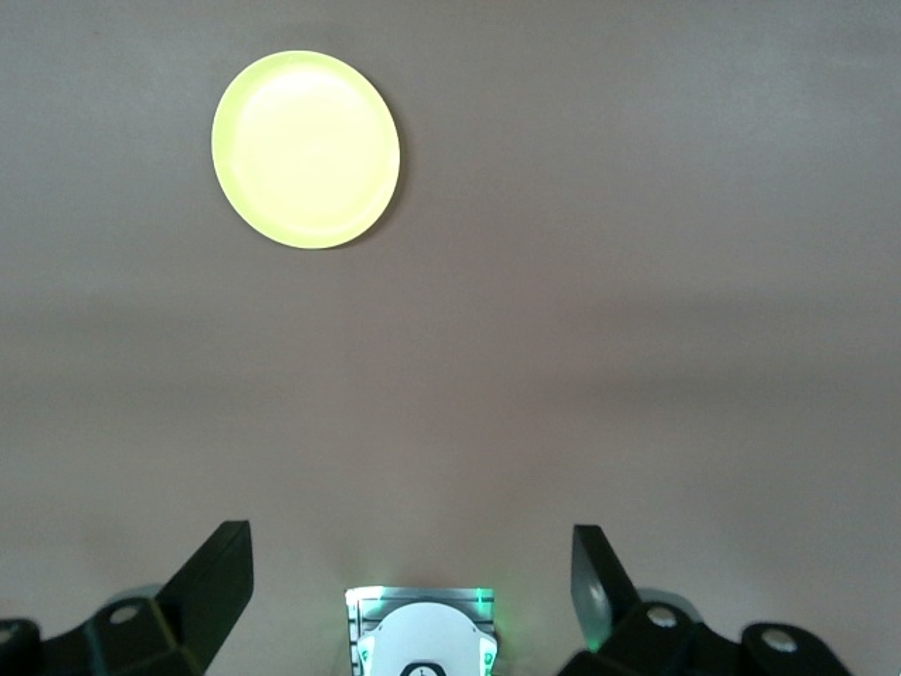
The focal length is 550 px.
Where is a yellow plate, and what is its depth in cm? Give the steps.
Location: (307, 148)
Opposite edges: (306, 51), (306, 248)
Apparent span = 248 - 51 = 197 px
Actual span: about 18.7 cm
Distance from the camera = focal length * actual span / apparent span = 550 * 18.7 / 197 = 52.2 cm
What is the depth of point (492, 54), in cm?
52.1
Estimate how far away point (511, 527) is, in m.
0.684
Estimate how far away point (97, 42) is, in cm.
52.1
